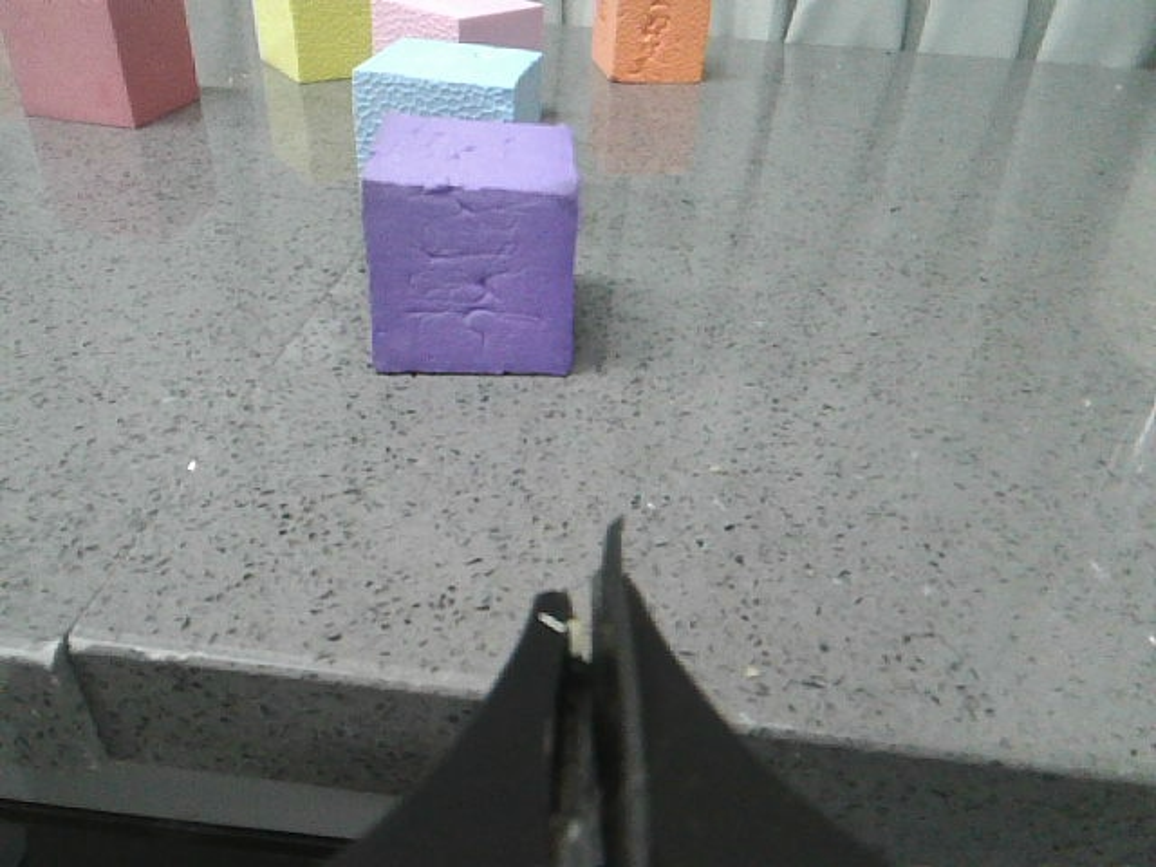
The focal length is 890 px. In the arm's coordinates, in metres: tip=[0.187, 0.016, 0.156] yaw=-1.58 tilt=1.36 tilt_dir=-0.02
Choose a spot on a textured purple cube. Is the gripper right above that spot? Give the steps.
Textured purple cube: pixel (470, 244)
Going straight down, the gripper lands: below the image
Offset right in the image ≈ -0.031 m
Offset up in the image ≈ 0.151 m
Image right, in the arm's axes = (cos(yaw), sin(yaw)) = (cos(-1.58), sin(-1.58)) = (-0.009, -1.000)
Image up, in the arm's axes = (-sin(yaw), cos(yaw)) = (1.000, -0.009)
Move = offset right × image right + offset up × image up = -0.031 × (-0.009, -1.000) + 0.151 × (1.000, -0.009) = (0.151, 0.030) m
Target = tip + move = (0.187, 0.016) + (0.151, 0.030) = (0.338, 0.046) m
Length of the move = √(0.151² + 0.030²) = 0.154 m
Lined up (within 0.02 m)? 0.154 ≥ 0.02, so no
